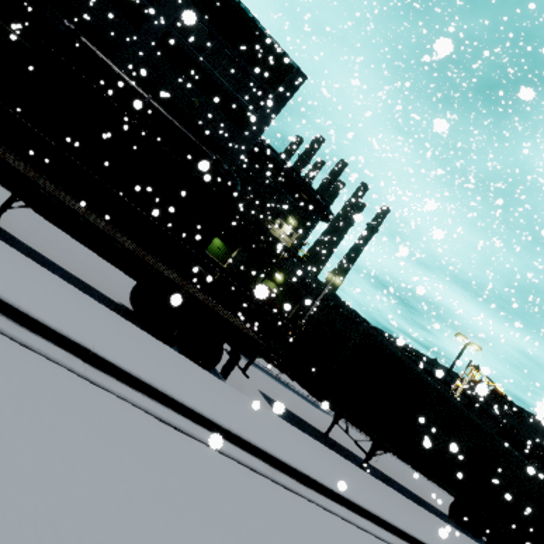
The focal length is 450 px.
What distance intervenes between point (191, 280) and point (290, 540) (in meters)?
16.9

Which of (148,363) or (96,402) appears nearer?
(96,402)

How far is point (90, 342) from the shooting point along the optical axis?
272 inches

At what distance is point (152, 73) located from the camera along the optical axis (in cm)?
2373

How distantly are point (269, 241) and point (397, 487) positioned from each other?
3069cm

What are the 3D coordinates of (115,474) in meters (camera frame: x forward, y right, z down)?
(4.93, -1.62, 2.05)

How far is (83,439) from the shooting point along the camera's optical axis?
507 cm

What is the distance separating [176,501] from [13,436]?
1987 mm

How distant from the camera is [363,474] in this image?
1335 centimetres

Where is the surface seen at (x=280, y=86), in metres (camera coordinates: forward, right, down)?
(26.94, 0.49, -11.74)

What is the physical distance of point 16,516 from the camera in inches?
138

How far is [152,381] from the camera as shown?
288 inches

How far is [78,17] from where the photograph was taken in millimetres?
21548

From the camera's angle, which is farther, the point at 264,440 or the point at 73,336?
the point at 264,440

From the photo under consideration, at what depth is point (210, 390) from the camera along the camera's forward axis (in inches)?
377

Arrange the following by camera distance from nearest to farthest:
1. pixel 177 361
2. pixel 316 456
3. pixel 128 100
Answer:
pixel 177 361
pixel 316 456
pixel 128 100

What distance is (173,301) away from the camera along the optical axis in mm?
6616

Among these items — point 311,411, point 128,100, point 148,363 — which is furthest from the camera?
point 128,100

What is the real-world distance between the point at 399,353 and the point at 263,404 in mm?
4757

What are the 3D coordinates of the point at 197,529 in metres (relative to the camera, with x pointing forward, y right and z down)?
(5.16, -0.80, 2.69)

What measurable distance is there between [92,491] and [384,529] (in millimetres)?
8038

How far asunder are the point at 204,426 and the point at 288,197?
40.7 meters

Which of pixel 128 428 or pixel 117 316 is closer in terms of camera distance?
pixel 128 428
